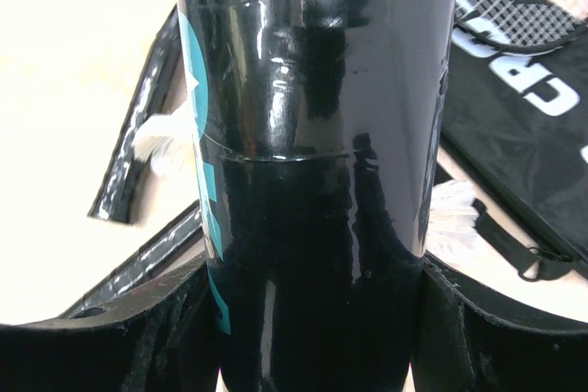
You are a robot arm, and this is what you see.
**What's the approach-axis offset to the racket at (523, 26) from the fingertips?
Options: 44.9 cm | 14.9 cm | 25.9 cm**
25.9 cm

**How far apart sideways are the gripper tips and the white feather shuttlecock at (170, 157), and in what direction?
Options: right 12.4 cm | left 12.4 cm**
left 12.4 cm

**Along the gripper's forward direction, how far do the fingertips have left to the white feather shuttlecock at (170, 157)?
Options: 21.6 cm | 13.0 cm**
13.0 cm

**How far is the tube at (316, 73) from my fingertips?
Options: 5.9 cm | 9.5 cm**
9.5 cm

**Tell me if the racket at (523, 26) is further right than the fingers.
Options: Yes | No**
Yes

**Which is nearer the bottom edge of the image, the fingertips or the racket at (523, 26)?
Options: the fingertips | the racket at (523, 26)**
the fingertips

